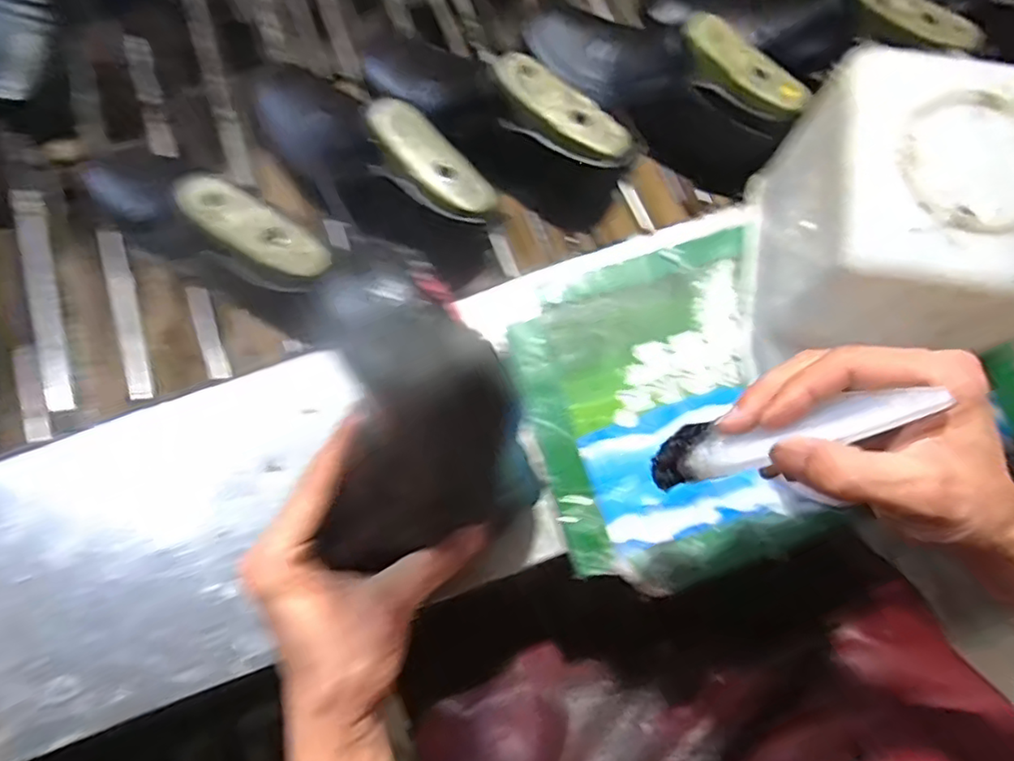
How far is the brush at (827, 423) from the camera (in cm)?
31.5
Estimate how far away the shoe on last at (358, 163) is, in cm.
53.5
